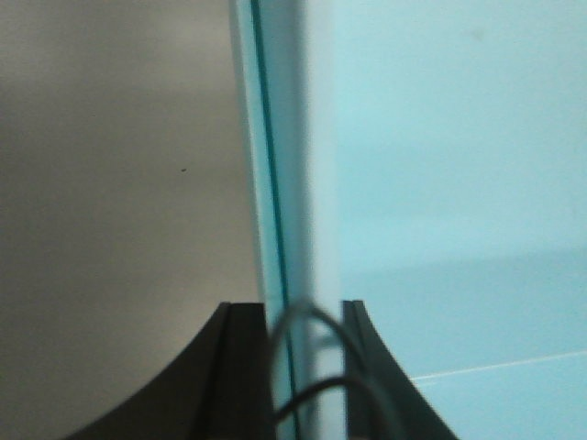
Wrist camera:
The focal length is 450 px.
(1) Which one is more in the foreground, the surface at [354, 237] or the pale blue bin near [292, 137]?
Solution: The pale blue bin near [292, 137].
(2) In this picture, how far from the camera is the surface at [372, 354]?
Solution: About 8.5 centimeters.
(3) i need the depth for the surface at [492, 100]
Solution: About 20.4 centimeters.
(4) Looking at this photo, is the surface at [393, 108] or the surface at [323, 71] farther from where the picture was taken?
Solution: The surface at [393, 108].
